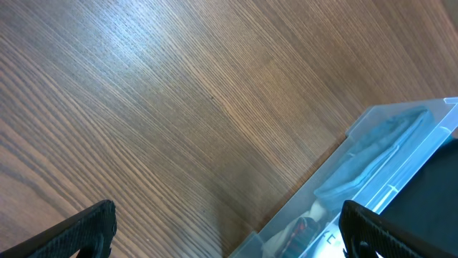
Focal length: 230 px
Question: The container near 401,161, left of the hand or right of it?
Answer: right

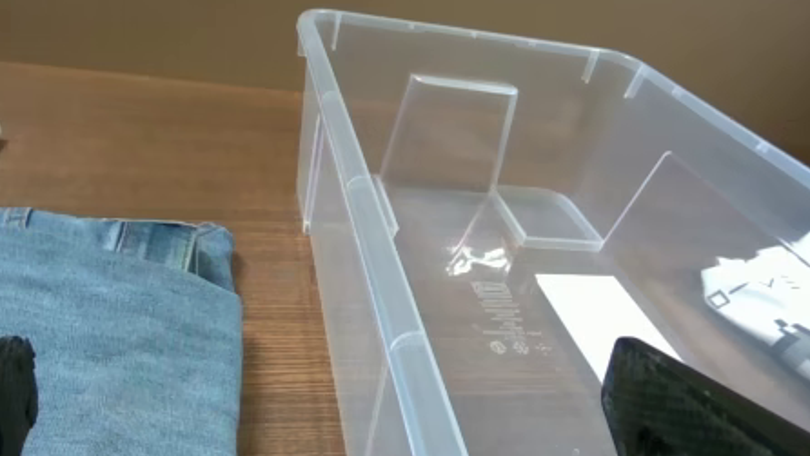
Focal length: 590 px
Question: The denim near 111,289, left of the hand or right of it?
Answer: left

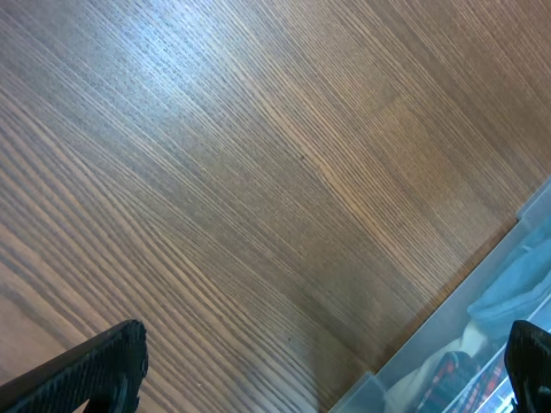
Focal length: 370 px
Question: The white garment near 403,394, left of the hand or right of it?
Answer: right

